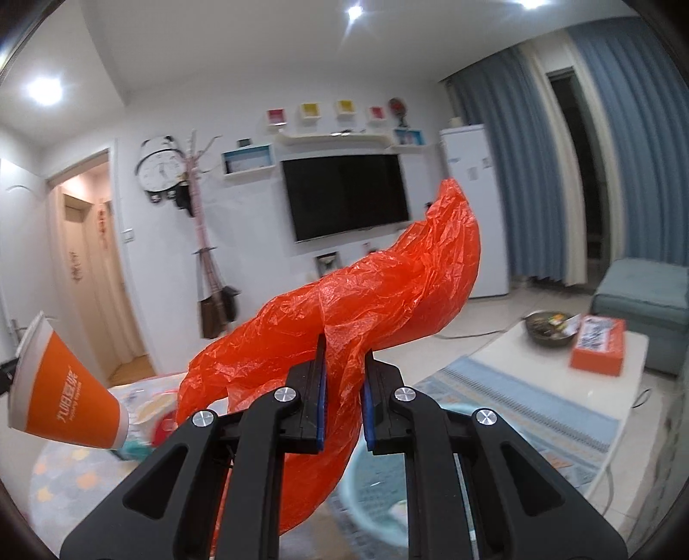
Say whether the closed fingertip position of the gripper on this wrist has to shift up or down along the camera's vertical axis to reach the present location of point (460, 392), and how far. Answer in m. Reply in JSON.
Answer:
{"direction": "down", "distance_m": 0.323}

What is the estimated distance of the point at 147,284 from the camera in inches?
58.59

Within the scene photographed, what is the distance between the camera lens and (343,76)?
1.890 metres

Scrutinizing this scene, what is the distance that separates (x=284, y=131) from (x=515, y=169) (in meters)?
2.159

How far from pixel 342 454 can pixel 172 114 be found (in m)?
2.231

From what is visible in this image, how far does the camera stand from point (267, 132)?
1719mm

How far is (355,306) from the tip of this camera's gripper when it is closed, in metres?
0.032

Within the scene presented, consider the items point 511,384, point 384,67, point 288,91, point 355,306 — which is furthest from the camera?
point 384,67

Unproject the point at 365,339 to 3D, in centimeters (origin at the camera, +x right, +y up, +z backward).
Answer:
(0.8, -2.3, -10.1)

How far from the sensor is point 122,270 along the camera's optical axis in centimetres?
139.4

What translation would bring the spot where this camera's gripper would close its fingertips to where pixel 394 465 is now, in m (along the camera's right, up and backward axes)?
(0.087, -0.292, -0.254)

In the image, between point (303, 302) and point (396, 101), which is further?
point (396, 101)

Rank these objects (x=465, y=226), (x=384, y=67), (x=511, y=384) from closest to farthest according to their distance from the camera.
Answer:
1. (x=465, y=226)
2. (x=511, y=384)
3. (x=384, y=67)

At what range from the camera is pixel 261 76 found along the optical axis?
62.92 inches

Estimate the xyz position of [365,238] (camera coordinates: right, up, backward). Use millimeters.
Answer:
(173, 344, -2175)

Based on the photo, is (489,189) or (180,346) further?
(489,189)

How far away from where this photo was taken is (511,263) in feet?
7.775

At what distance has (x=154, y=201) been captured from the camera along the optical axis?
1.442m

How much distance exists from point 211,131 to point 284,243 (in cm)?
104.3

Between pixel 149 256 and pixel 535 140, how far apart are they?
3.327 m

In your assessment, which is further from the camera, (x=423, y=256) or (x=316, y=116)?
(x=316, y=116)

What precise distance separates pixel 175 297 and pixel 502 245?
276.5 cm

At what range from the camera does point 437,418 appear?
62mm

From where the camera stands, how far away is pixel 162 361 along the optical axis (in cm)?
156.9

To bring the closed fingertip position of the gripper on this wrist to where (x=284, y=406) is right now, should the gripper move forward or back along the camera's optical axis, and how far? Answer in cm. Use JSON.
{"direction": "back", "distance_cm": 6.1}

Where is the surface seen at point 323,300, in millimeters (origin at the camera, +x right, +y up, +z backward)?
(-9, -9, -112)

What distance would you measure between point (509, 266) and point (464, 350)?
129.4 cm
